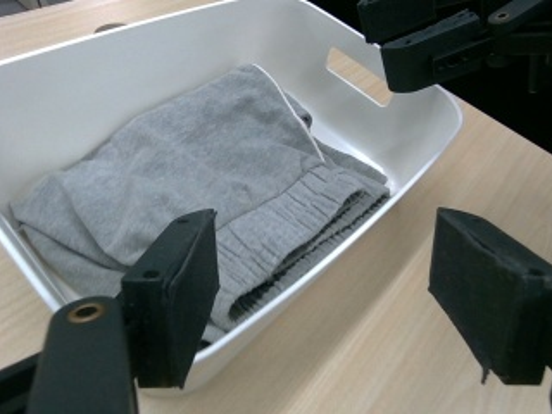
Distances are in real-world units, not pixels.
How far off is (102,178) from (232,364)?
0.153 metres

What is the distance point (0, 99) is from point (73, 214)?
76 millimetres

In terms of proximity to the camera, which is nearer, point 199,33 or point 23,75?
point 23,75

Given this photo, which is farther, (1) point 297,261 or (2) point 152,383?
(1) point 297,261

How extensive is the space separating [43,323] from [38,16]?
34.5 cm

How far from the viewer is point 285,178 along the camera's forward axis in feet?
0.887

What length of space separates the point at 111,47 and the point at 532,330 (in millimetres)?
273

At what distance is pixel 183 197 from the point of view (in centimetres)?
23.6

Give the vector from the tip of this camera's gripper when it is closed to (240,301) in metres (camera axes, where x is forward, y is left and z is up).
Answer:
(0.098, 0.035, -0.045)

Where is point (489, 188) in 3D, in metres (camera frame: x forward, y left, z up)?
(0.355, -0.210, 0.018)

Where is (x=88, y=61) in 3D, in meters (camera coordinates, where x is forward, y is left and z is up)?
(0.246, 0.120, 0.094)

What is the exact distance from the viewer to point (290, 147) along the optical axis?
28.9cm

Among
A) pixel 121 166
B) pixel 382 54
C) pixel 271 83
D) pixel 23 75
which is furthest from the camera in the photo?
pixel 271 83

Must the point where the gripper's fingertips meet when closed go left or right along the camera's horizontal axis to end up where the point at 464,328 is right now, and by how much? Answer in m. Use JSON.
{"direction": "right", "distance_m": 0.028}

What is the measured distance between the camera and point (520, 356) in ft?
0.228

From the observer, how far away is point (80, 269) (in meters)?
0.233

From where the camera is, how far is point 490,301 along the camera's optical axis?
2.92 inches

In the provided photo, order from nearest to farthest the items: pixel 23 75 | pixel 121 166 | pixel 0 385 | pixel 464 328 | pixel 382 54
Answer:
pixel 0 385
pixel 464 328
pixel 382 54
pixel 23 75
pixel 121 166

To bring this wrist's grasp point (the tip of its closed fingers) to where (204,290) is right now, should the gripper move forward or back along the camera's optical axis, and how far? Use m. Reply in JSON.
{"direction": "back", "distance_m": 0.029}

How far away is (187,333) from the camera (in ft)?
0.244

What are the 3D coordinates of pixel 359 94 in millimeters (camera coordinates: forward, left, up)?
(324, -74, 99)

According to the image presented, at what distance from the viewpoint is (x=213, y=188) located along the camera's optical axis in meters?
0.245

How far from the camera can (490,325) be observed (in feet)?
0.244

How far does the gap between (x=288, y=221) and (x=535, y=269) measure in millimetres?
179

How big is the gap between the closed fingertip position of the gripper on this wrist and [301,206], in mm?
139

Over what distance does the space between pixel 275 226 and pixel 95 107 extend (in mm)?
153
